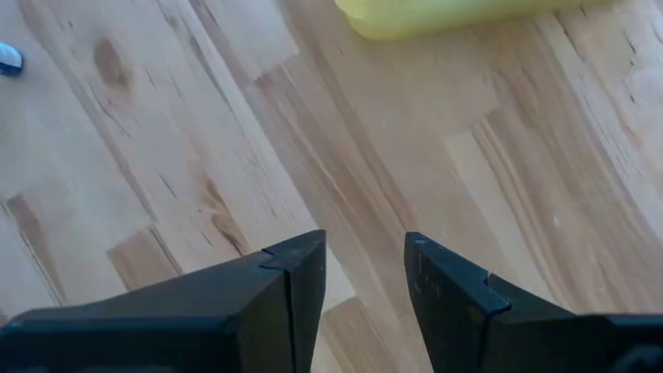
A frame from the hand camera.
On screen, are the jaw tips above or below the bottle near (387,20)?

Below

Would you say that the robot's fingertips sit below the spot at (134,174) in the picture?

Yes

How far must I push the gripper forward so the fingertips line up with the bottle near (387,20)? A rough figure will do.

~12 centimetres

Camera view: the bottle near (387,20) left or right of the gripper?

Right

